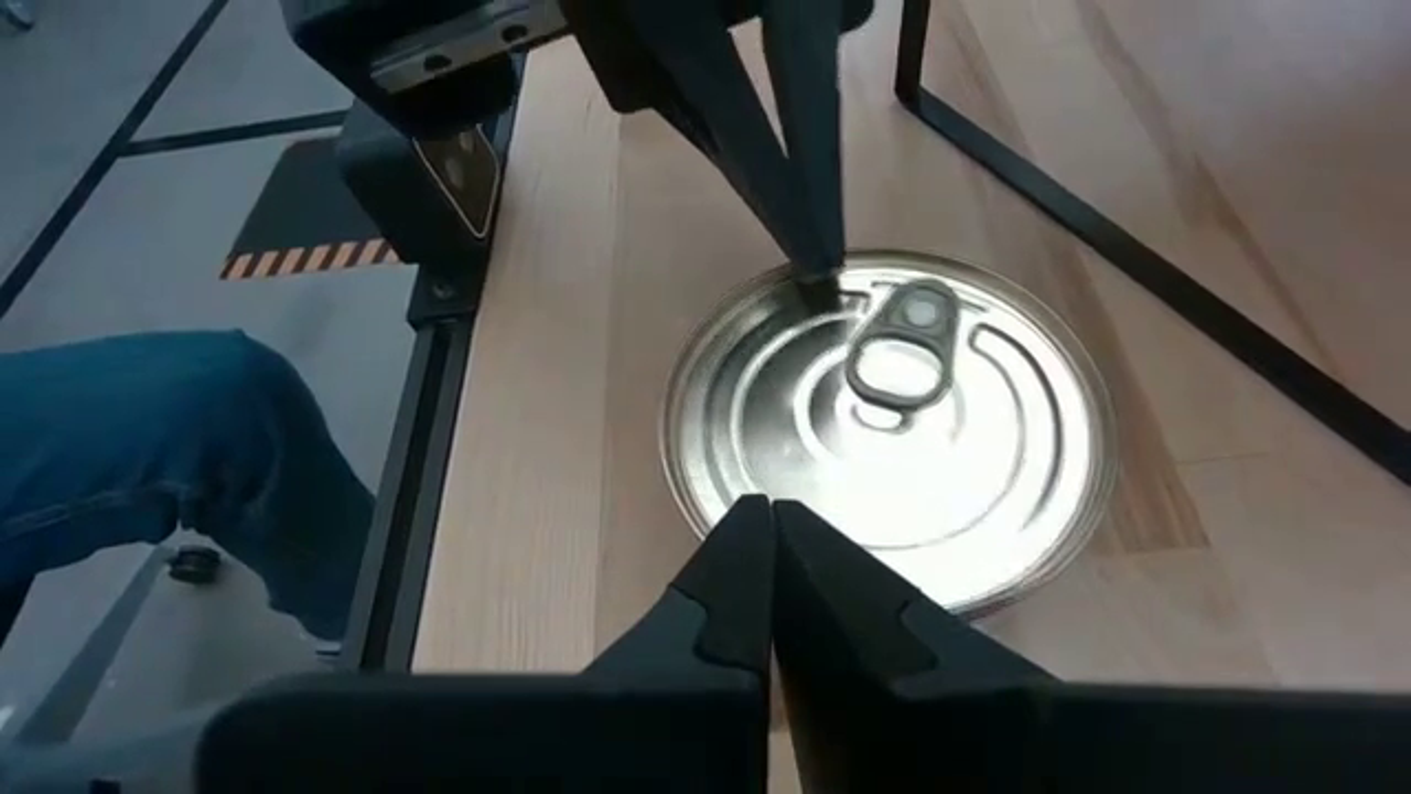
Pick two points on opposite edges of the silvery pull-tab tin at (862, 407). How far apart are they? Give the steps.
Real size ≈ 8.4 cm
Endpoints: (684, 353), (1112, 483)
Size in pixels = √((1112 - 684)² + (483 - 353)²) = 447 px
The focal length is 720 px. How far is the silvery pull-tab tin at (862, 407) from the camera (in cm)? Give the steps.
Distance from the camera = focal length · real size / size in pixels = 720 · 8.4 / 447 = 13.5 cm
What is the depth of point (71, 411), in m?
0.48
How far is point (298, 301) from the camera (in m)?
1.44
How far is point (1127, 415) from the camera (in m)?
0.18
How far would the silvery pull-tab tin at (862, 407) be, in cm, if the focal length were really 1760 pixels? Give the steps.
Distance from the camera = focal length · real size / size in pixels = 1760 · 8.4 / 447 = 33.1 cm
